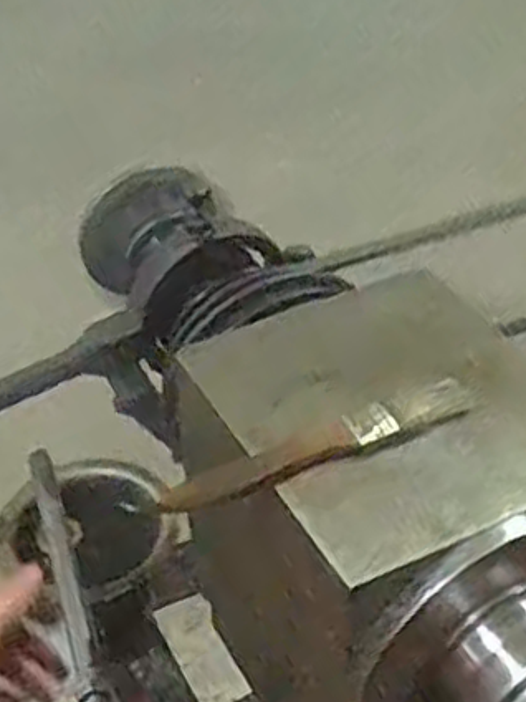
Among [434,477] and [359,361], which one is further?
[359,361]

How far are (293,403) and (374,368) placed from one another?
4.4 cm

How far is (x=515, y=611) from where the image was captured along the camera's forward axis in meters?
0.45

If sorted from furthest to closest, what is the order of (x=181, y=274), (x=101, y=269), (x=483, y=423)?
(x=101, y=269)
(x=181, y=274)
(x=483, y=423)

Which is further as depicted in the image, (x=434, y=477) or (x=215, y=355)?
(x=215, y=355)

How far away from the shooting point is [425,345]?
1.694ft

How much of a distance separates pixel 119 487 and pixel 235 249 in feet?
0.80

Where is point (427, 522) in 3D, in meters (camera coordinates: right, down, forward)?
(0.069, 0.073, 0.438)

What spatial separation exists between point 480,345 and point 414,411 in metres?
0.06

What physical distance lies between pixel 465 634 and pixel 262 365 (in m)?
0.16

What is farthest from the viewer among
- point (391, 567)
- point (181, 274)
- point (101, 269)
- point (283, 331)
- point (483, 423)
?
point (101, 269)

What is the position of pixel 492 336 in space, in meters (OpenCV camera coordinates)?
(0.115, -0.007, 0.525)

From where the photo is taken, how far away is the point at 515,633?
0.44 meters

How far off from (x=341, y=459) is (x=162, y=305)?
0.24 meters

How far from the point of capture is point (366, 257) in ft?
2.15

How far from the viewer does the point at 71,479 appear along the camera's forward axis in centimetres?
79.7

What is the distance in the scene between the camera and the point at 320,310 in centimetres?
55.1

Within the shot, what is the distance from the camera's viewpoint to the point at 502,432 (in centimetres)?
48.1

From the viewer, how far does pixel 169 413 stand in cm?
63.2

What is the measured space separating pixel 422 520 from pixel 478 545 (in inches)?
0.99

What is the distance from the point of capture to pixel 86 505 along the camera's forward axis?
791 millimetres

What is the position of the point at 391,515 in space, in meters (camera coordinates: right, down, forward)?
(0.055, 0.071, 0.443)

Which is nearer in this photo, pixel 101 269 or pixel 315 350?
pixel 315 350
